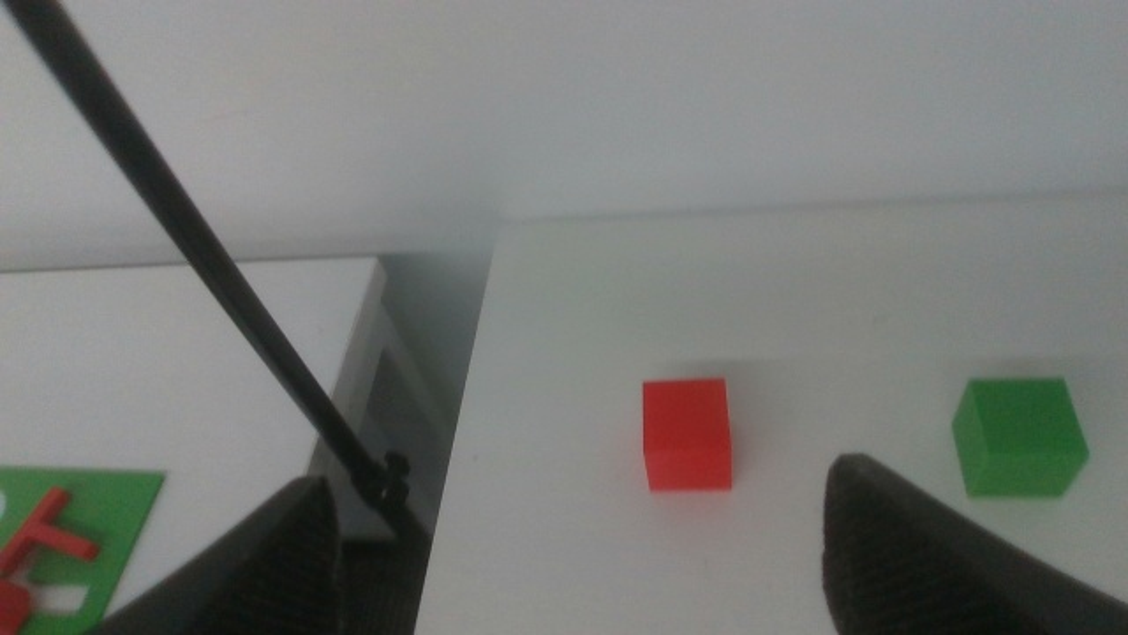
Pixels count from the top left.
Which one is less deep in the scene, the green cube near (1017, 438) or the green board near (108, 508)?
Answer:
The green cube
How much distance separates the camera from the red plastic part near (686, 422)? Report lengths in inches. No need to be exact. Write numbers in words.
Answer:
Eighteen inches
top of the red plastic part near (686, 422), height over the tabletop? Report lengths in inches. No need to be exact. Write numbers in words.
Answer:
Two inches
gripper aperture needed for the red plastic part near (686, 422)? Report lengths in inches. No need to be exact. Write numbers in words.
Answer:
Two inches
